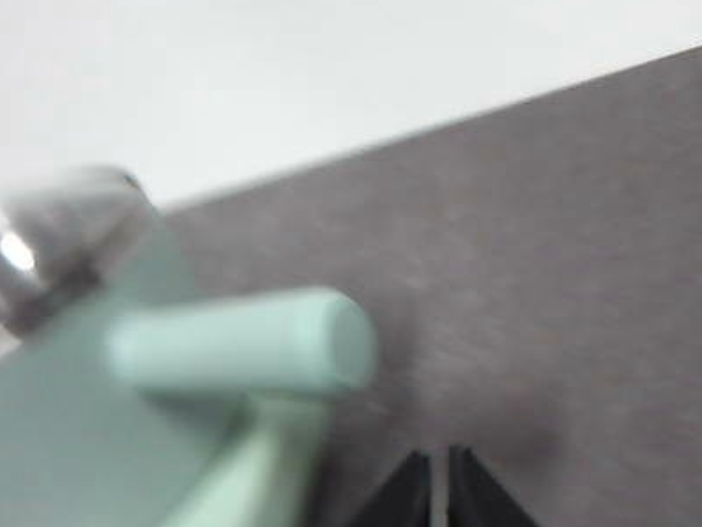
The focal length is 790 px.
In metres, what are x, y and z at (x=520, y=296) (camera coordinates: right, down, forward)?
(0.092, 0.018, 0.428)

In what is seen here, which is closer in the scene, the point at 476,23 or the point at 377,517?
the point at 377,517

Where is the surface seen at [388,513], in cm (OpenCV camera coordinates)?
(0.5, 3.1, 9.8)

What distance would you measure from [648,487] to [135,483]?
18.0cm

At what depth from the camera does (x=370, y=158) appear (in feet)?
2.40

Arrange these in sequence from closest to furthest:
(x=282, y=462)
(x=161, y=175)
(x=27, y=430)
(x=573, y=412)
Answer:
(x=27, y=430)
(x=282, y=462)
(x=573, y=412)
(x=161, y=175)

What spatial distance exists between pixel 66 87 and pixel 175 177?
12.6 centimetres

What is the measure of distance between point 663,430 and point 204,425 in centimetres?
17.5

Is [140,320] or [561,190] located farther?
[561,190]

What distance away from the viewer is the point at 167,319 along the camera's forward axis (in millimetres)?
270

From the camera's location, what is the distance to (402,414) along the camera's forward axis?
14.92 inches

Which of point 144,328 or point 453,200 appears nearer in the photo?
point 144,328

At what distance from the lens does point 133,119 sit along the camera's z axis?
0.80 metres

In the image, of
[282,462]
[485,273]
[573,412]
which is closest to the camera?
[282,462]

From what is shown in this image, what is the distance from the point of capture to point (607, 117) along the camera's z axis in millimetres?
601

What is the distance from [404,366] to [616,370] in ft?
0.38

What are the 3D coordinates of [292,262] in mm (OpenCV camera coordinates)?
(-42, -1, 593)

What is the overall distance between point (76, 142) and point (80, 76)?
68 millimetres

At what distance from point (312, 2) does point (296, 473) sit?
50.4cm

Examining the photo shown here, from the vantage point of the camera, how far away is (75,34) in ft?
2.51

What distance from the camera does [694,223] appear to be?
42.1 cm

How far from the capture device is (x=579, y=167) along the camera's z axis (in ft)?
1.78

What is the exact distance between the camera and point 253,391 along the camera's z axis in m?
0.25
